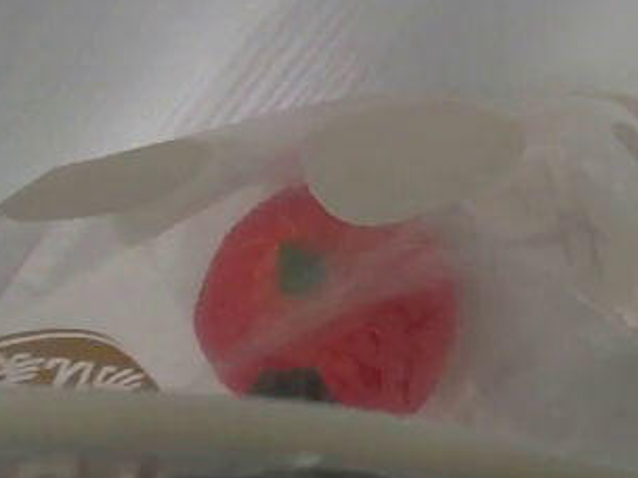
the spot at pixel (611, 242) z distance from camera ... 221 mm
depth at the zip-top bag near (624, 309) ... 219 mm
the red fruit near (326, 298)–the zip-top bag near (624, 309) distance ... 82 mm
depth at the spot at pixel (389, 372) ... 233 mm
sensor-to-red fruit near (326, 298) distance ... 242 mm
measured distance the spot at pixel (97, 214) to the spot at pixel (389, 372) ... 113 mm
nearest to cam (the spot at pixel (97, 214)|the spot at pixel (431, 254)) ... the spot at pixel (431, 254)
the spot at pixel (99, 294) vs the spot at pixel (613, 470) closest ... the spot at pixel (613, 470)
